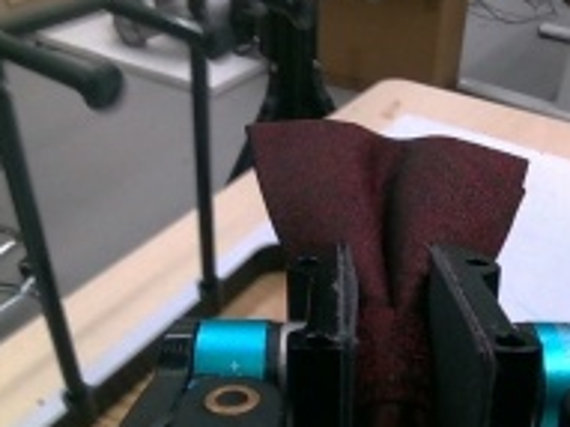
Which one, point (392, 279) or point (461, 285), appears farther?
point (392, 279)

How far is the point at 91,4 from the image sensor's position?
0.22 meters

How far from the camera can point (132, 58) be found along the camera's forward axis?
7.761 feet

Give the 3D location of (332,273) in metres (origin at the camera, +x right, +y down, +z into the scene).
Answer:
(0.007, 0.009, 0.095)

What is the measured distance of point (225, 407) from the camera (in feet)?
0.22

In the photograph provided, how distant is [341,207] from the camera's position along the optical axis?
0.12 m

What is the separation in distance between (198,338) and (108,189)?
1.72 meters

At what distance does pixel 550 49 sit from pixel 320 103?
150.7 centimetres

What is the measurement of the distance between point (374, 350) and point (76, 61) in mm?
117

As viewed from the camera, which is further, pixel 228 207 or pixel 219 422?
pixel 228 207

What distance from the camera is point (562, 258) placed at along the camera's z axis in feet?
1.34

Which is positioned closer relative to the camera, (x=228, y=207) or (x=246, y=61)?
(x=228, y=207)

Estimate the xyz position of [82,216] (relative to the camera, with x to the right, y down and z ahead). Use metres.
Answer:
(-0.501, 0.011, 1.651)

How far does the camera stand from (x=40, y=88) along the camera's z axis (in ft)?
7.43

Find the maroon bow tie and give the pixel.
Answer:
[395,210]

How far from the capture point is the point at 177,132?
6.573 ft

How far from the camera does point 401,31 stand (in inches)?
77.80

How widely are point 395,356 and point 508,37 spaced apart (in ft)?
9.15
